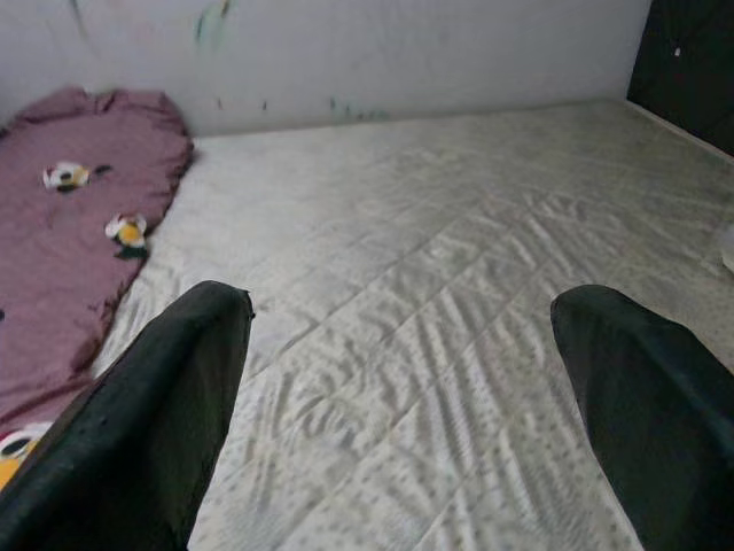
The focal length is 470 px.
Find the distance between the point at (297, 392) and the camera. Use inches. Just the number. 23.3
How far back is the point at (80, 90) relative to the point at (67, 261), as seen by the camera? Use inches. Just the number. 15.2
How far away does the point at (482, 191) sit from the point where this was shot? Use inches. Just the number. 38.3
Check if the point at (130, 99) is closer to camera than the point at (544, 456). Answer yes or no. no
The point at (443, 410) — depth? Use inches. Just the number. 21.9
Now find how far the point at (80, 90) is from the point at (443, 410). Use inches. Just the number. 48.0
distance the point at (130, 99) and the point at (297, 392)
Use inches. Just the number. 38.8
